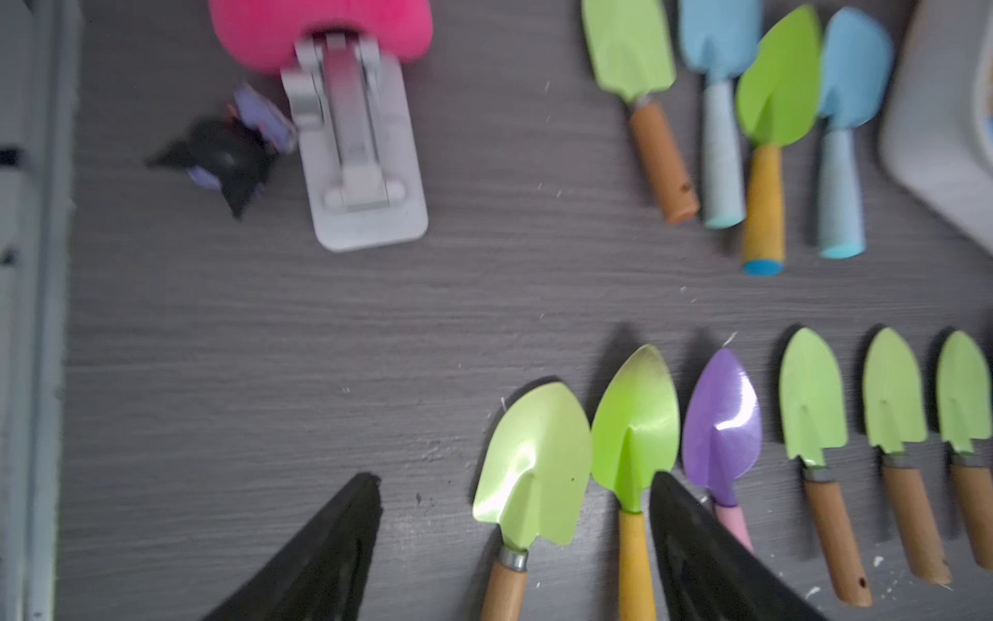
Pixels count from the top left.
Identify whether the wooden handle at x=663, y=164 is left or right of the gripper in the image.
I'm going with right.
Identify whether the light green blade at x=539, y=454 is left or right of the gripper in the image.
I'm going with right.
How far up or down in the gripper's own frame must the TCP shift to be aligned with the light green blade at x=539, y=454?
It's 10.3 centimetres down in the gripper's frame.
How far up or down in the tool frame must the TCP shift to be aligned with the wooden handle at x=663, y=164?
You'd move 5.8 centimetres up.
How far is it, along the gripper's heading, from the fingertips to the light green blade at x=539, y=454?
10.0 centimetres along the approach axis.
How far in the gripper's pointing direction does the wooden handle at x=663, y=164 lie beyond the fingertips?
Estimated 18.4 centimetres.
